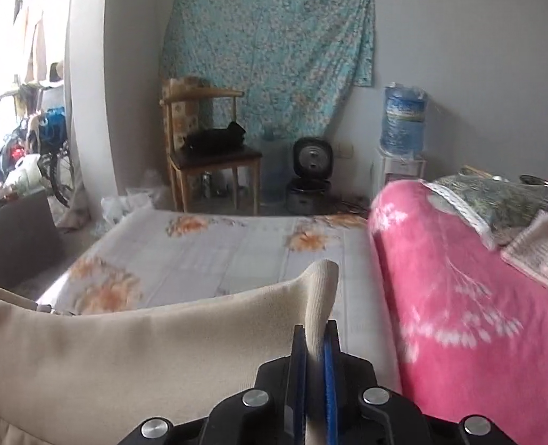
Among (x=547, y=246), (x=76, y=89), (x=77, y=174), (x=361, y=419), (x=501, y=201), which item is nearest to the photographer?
(x=361, y=419)

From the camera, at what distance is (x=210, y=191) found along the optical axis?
2.101 m

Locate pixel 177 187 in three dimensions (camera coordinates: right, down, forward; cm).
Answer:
(-60.7, -22.3, 199.3)

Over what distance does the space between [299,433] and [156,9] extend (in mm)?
2380

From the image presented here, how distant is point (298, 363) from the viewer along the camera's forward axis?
91 mm

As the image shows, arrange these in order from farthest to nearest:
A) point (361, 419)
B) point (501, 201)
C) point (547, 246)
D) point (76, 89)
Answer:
1. point (76, 89)
2. point (501, 201)
3. point (547, 246)
4. point (361, 419)

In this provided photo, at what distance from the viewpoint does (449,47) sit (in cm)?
158.1

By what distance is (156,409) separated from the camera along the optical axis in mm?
126

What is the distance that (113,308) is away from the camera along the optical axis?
0.466 meters

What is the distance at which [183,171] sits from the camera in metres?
1.396

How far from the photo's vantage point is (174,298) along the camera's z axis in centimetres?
48.9

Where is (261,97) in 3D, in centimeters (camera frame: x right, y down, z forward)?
(-9.2, -79.0, 195.9)

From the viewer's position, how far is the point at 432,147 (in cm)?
186.1

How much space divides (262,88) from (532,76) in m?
1.784

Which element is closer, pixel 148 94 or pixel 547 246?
pixel 547 246

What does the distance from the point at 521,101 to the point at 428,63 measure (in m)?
0.690

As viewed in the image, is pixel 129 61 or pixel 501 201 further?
pixel 129 61

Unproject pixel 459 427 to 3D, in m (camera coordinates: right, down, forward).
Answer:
(0.043, 0.048, 0.056)

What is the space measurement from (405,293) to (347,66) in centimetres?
170.2

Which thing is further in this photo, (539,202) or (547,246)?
(539,202)

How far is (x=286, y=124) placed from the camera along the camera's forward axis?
78.81 inches

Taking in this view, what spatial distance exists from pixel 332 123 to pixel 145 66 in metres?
1.251

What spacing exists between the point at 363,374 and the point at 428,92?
2.063m
